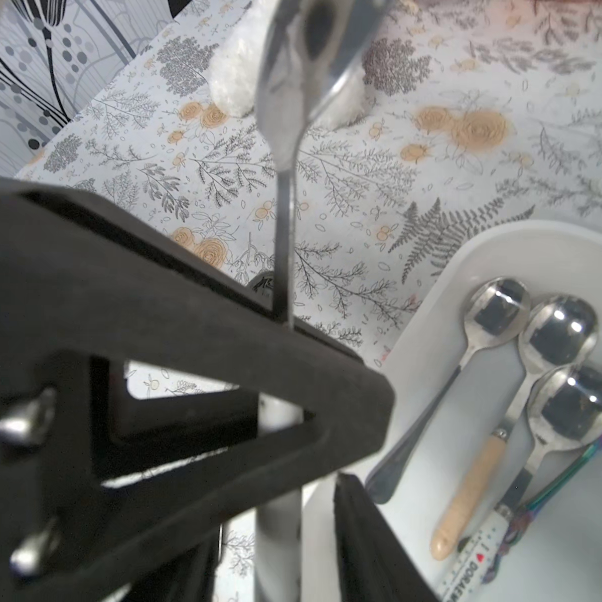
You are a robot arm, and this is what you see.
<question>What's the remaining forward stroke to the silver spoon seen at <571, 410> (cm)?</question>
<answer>About 8.2 centimeters.</answer>
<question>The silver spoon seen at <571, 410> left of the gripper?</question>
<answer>No.</answer>
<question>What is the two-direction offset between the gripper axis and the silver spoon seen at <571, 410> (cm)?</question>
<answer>16.3 centimeters right, 4.7 centimeters down.</answer>
